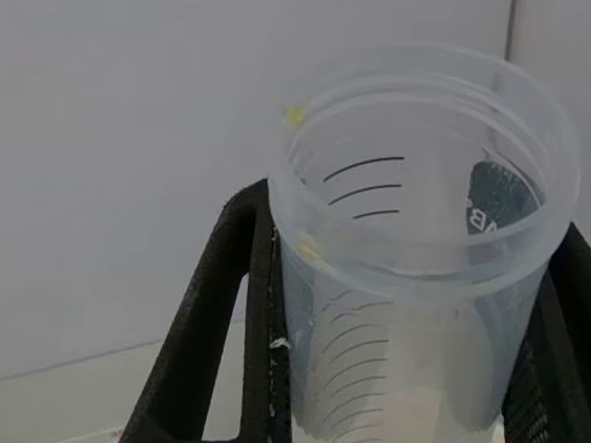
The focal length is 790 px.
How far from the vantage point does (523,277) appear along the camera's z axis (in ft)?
0.396

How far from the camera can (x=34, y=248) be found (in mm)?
396

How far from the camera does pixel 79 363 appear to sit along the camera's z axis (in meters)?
0.465

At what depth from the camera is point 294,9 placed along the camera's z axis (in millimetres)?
338

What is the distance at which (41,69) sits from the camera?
329 mm

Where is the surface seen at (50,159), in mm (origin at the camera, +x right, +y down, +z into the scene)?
(-111, -28, 361)

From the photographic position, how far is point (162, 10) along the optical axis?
32.4 centimetres

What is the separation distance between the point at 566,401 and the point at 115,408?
0.366 metres

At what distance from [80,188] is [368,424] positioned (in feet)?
0.874

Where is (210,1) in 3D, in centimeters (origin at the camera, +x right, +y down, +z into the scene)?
(-3.5, -9.0, 32.7)

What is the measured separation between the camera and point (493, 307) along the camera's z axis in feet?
0.400

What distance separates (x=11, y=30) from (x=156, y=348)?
21.6cm

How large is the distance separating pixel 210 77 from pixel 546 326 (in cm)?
25.2

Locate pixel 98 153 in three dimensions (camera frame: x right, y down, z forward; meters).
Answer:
(-0.090, -0.031, 0.365)

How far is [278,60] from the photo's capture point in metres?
0.354

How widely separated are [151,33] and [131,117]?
1.71 inches

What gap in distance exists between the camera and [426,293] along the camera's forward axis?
0.118m
